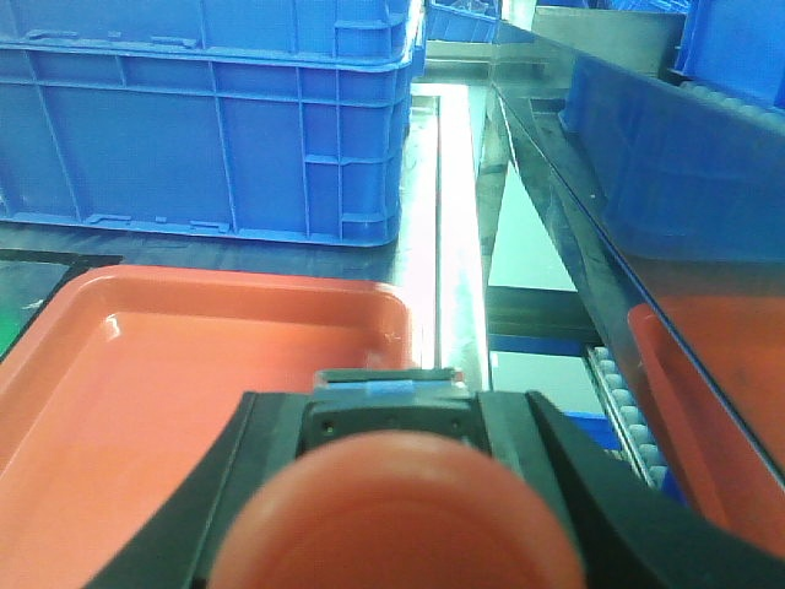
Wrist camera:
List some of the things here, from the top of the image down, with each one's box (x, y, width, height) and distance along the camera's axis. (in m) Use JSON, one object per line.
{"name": "blue plastic crate", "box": [676, 0, 109, 107], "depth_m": 0.600}
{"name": "blue plastic crate", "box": [0, 0, 422, 64], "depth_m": 0.430}
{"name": "blue plastic crate", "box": [0, 34, 415, 211], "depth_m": 0.496}
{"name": "orange plastic tray", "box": [0, 266, 412, 323], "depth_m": 0.407}
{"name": "orange plastic tray", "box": [629, 297, 156, 260], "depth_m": 0.315}

